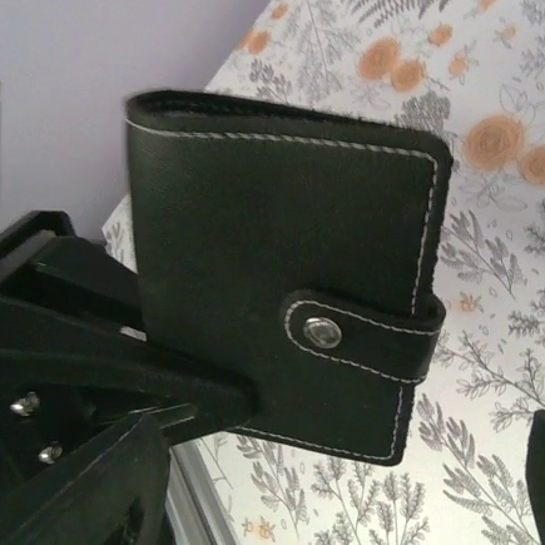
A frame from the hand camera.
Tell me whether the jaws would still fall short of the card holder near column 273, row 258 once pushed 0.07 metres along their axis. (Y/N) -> N
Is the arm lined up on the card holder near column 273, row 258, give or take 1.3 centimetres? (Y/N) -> N
